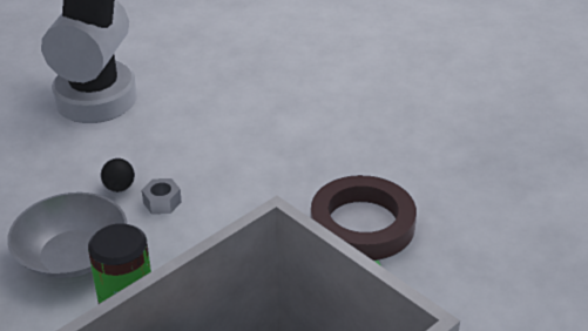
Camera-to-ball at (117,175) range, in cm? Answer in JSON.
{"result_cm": 107.4}
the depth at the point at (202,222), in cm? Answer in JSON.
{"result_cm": 105.9}
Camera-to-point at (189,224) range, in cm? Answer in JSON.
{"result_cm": 105.6}
